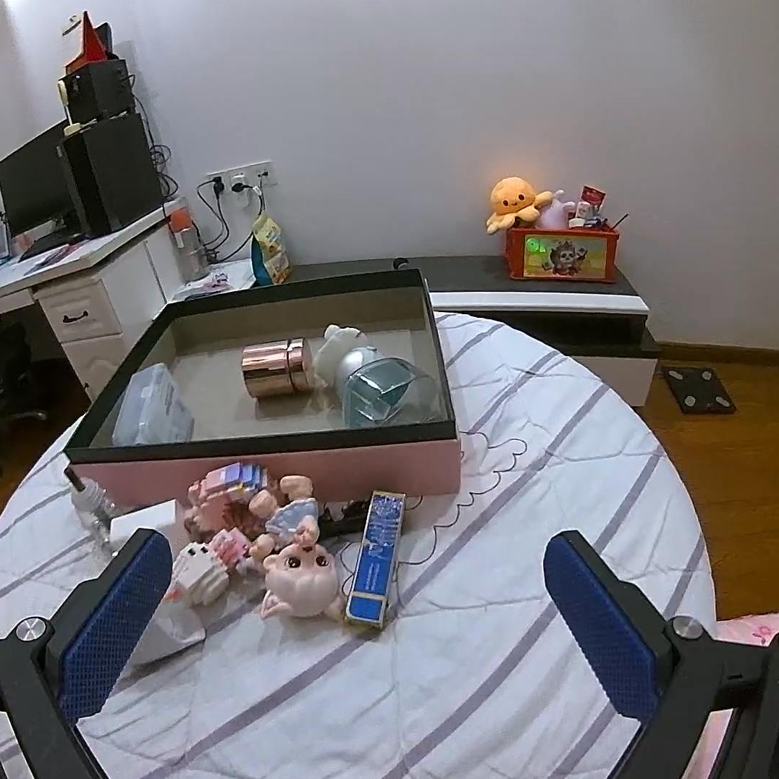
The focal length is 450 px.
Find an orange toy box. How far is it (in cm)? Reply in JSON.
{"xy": [563, 253], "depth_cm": 110.7}
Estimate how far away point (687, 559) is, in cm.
20.1
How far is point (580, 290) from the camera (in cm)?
110.8
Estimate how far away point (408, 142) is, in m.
1.183
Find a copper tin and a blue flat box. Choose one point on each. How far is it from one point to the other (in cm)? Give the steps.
Copper tin: pixel (275, 366), depth ≈ 35.2 cm
Blue flat box: pixel (376, 560), depth ≈ 23.1 cm
Gap in the image plane ≈ 13.7 cm
Depth gap = 35.2 − 23.1 = 12.1 cm
Straight-line distance = √(gap in the image plane² + depth gap²) = √(13.7² + 12.1²) = 18.3 cm
